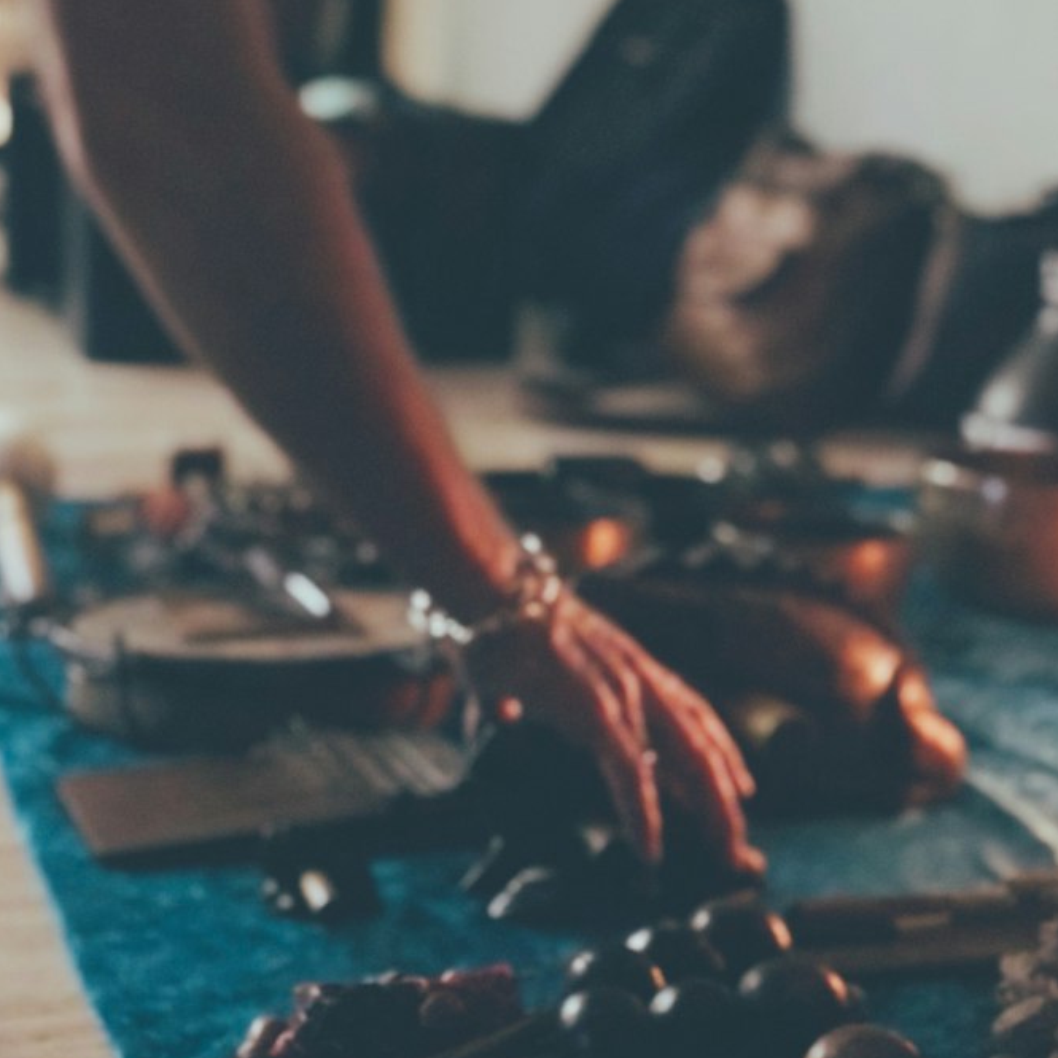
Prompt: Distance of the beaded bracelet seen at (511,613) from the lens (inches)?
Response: 58.1 inches

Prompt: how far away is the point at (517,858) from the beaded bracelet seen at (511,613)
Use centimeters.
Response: 14.7 centimeters

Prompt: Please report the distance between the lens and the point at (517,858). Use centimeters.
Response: 158.5 centimeters

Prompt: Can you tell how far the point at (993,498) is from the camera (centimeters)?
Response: 197.5 centimeters

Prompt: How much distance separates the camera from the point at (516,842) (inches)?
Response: 62.4 inches

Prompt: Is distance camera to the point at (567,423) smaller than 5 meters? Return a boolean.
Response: true

